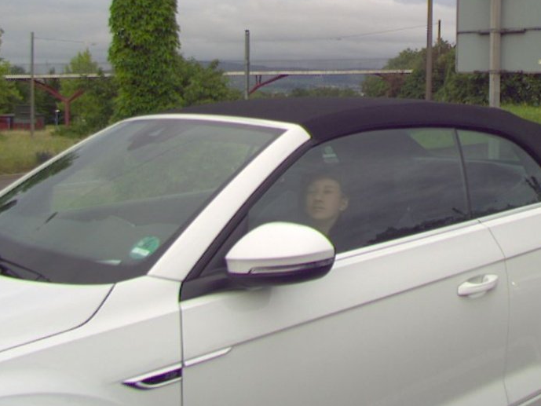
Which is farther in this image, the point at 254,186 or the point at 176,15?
the point at 176,15

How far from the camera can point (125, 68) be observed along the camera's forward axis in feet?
47.1

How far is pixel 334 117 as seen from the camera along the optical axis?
2.53 meters

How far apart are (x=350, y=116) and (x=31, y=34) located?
79.6 m

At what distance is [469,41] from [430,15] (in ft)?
93.0

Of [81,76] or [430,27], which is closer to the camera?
[81,76]

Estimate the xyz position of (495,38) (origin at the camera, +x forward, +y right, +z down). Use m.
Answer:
(13.33, 4.01, -2.80)

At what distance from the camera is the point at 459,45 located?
14.3 metres

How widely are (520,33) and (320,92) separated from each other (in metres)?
11.3

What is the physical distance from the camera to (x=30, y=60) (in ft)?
254

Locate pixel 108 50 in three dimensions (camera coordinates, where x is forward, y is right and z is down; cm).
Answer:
(1461, -296, -272)

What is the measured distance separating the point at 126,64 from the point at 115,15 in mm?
905

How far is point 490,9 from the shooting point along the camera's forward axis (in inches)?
537

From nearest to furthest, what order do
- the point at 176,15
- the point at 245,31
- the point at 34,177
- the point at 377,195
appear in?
1. the point at 34,177
2. the point at 377,195
3. the point at 176,15
4. the point at 245,31

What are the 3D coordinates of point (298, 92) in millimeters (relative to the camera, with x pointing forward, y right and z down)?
(3090, 116, -426)

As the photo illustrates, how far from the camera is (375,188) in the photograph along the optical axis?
13.5 ft

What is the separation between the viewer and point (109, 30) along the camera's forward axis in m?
14.5

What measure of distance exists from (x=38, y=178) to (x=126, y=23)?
11.5m

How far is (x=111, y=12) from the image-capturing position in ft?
46.6

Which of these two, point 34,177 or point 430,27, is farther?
point 430,27

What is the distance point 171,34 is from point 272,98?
39.1ft

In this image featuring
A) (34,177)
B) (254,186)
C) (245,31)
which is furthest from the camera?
(245,31)

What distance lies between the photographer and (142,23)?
1412 cm
